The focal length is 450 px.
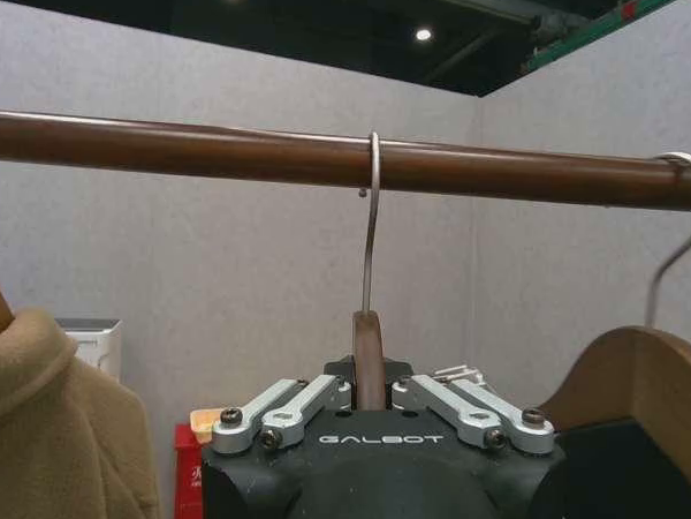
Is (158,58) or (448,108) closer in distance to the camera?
(158,58)

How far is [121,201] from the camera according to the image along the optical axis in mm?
900

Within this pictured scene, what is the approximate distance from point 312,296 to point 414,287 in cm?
24.1

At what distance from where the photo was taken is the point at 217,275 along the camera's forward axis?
972 mm

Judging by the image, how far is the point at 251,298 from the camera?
0.999 m

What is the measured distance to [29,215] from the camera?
33.68 inches

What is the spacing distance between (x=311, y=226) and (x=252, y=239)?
0.444 feet

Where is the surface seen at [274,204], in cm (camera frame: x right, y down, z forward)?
(-15.6, -12.1, 100.1)

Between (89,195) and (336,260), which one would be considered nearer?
(89,195)

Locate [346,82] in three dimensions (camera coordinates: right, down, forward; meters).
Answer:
(0.001, -0.412, 1.055)

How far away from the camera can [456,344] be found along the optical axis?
1106 millimetres

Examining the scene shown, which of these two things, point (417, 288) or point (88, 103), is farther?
point (417, 288)

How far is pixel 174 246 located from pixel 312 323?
1.138 feet

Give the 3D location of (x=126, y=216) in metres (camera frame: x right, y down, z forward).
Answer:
(-0.442, -0.087, 0.905)

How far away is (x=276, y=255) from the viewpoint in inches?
39.88

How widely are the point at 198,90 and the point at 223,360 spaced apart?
57.7 cm

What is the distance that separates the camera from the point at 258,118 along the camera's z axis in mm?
990

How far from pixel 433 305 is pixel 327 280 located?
0.264 meters

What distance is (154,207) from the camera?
3.019ft

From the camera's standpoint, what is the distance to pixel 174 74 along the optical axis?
0.926 meters

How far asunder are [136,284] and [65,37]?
0.492 metres
